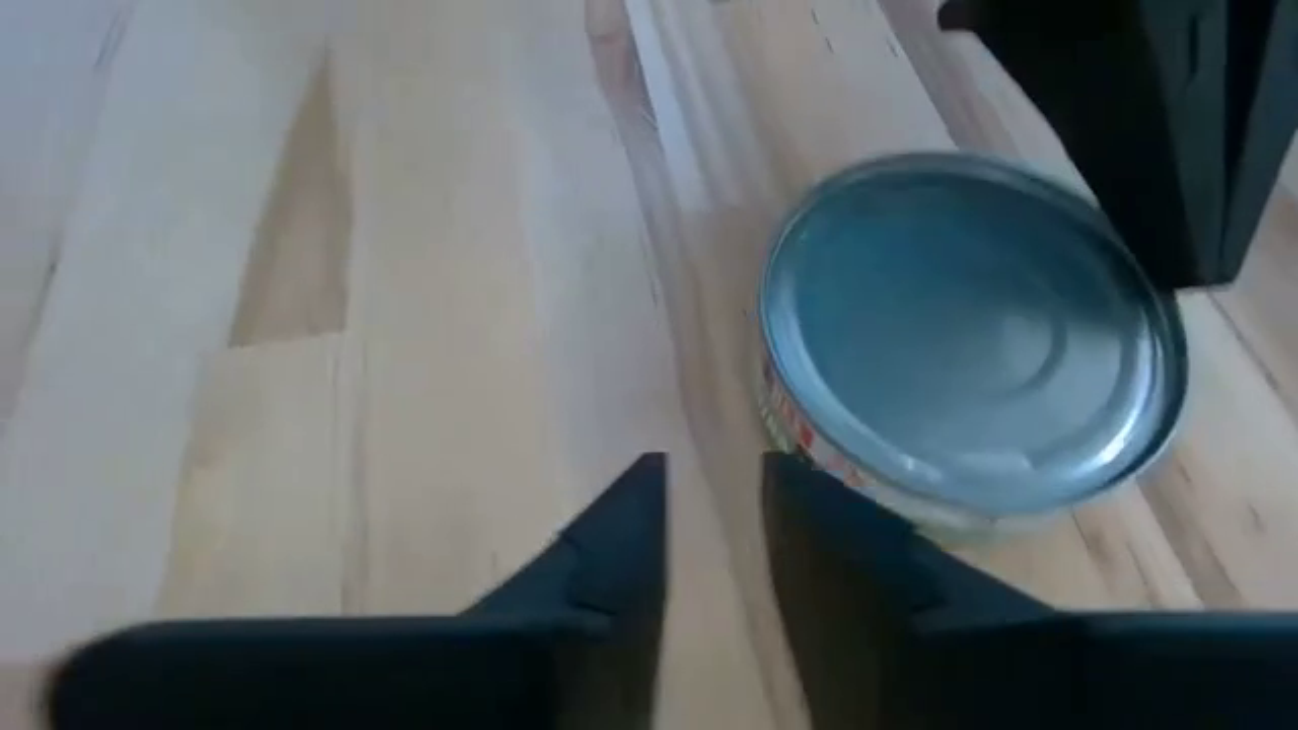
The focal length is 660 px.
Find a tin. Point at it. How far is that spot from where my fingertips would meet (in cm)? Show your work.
Where the fingertips would meet: pixel (721, 479), depth ≈ 10.9 cm
Tin: pixel (970, 361), depth ≈ 13.1 cm
Ahead = object depth - fingertip depth = 13.1 - 10.9 = 2.2 cm
Right of the fingertips ≈ 5.2 cm
Down from the fingertips ≈ -1.9 cm
Straight-line distance = √(ahead² + right² + down²) = √(2.2² + 5.2² + (-1.9)²) = 6.0 cm
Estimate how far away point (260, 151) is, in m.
0.203
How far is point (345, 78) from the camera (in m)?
0.217
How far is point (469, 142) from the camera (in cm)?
20.3
